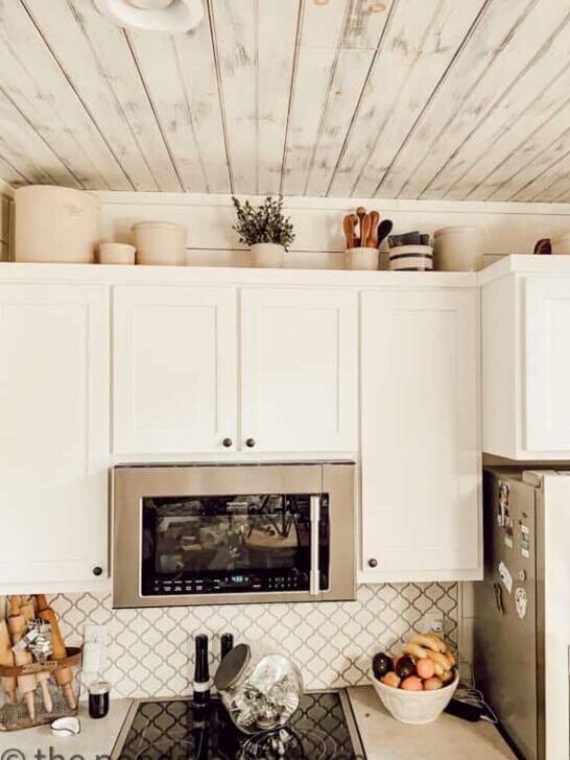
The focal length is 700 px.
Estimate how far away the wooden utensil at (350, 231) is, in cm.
231.6
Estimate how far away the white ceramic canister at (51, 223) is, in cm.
210.2
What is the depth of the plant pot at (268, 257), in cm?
220.7
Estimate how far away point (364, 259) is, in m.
2.270
